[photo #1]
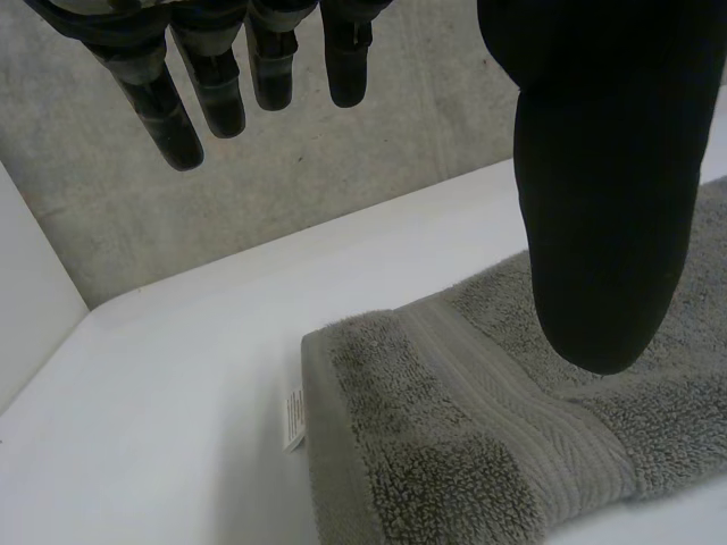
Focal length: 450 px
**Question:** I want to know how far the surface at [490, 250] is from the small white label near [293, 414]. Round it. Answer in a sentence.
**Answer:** That's roughly 10 in.

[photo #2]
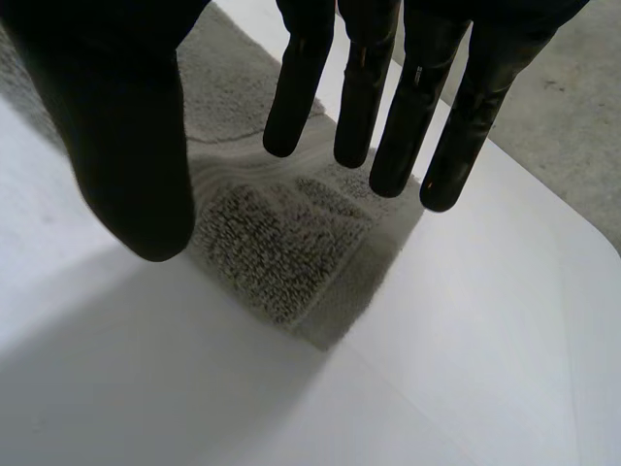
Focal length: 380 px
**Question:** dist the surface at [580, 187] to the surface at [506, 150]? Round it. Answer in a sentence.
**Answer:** It's about 5 in.

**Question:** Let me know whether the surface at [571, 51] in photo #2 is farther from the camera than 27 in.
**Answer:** No.

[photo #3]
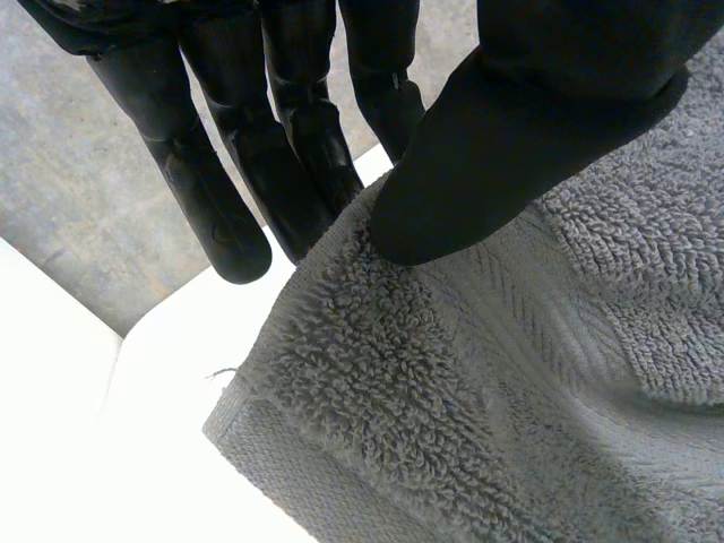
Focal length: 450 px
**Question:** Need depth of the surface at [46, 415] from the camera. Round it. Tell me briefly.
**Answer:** 17 in.

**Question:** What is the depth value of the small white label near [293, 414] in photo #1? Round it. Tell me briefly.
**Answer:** Approximately 11 in.

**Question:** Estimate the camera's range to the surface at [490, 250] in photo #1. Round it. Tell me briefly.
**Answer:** Approximately 17 in.

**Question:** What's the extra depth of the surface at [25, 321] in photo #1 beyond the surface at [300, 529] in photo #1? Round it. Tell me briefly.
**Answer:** Estimated 11 in.

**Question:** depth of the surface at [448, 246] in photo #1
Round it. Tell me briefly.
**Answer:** Maybe 18 in.

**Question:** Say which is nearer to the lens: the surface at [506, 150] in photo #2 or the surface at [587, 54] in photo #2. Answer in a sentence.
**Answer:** I'd say the surface at [587, 54] in photo #2.

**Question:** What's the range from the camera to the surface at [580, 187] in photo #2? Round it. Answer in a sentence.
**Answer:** That's 22 in.

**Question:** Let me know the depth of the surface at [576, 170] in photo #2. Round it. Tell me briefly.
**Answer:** Approximately 22 in.

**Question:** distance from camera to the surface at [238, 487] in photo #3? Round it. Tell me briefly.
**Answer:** 12 in, roughly.

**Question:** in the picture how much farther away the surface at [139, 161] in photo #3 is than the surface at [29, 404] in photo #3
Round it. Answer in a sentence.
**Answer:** The surface at [139, 161] in photo #3 sits 6 in further back.

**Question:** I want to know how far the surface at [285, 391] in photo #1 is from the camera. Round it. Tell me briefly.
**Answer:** Maybe 12 in.

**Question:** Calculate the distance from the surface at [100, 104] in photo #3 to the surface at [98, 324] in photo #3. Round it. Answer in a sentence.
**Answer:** They're about 11 in apart.

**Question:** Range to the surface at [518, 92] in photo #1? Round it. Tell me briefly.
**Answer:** Close to 27 in.

